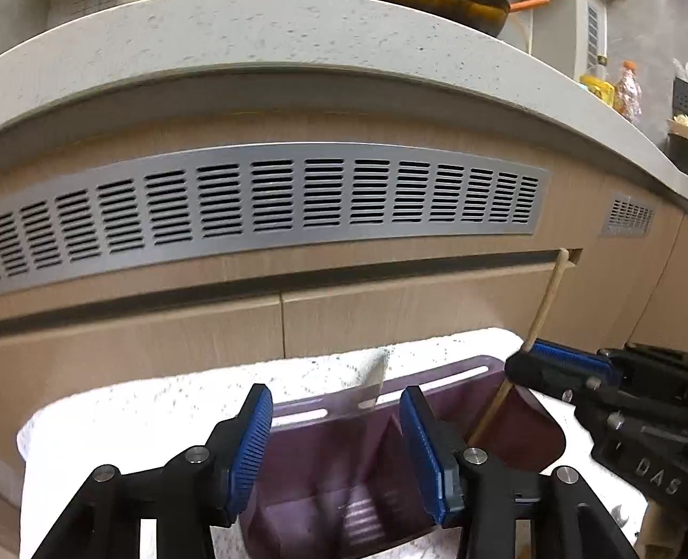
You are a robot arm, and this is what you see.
What's the 3D distance the purple divided utensil caddy located at (322, 519) to the pale countertop located at (279, 35)?
Answer: 32.0 centimetres.
From the camera's point of view, is pixel (143, 550) more than 30 centimetres away?
Answer: No.
Range to the grey vent grille located at (253, 206)?
Answer: 22.7 centimetres.
Is pixel (512, 349) less than 20 centimetres out from the lens?
Answer: No.
In terms of distance from the camera, by what margin does pixel (76, 323) exceed the pale countertop located at (279, 35)?
Answer: 7.0 centimetres.
Estimate the distance between the camera and the purple divided utensil caddy located at (322, 519).
Answer: 19.1 centimetres.
camera to pixel (286, 360) distance pls
Answer: 31.2 centimetres.
How far from the camera would you say pixel (519, 235) is?
Answer: 33.6 centimetres.
